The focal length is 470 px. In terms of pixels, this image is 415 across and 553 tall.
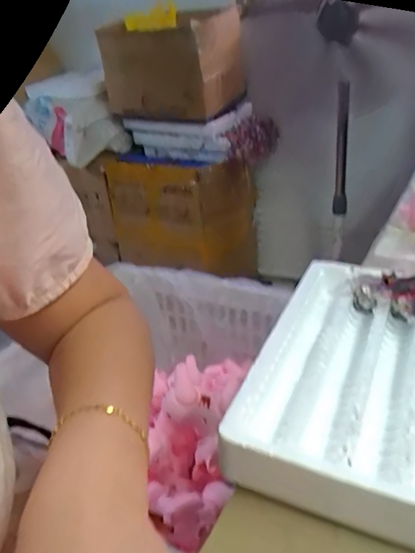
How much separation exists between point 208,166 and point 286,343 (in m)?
1.05

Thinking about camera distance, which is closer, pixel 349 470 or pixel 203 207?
pixel 349 470

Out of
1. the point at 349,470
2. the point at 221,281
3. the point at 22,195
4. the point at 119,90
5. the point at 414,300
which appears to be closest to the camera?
the point at 22,195

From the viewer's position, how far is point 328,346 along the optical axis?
0.37 m

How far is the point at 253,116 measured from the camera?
1516 mm

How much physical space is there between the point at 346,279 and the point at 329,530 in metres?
0.24

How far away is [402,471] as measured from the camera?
26.5cm

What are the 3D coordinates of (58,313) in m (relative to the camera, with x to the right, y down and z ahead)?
(-0.103, 0.025, 0.324)

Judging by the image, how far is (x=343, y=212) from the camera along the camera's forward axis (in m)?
1.41

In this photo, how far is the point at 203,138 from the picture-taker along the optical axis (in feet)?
4.58

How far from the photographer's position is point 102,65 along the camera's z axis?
1.37m

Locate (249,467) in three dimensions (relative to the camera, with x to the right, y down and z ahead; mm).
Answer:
(25, 114, 281)

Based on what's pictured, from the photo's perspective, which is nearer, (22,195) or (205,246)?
(22,195)

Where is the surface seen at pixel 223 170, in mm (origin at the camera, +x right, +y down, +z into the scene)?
(46, -310, 1376)

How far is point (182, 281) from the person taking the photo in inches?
47.14

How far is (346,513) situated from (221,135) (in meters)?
1.27

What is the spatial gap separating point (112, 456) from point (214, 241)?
126.7 centimetres

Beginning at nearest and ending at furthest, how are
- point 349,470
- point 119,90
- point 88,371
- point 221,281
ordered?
point 349,470
point 88,371
point 221,281
point 119,90

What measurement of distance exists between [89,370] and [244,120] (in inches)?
51.04

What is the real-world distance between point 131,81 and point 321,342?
1180mm

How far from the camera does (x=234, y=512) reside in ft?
0.95

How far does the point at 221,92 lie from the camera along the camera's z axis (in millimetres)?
1358

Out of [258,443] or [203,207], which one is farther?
[203,207]
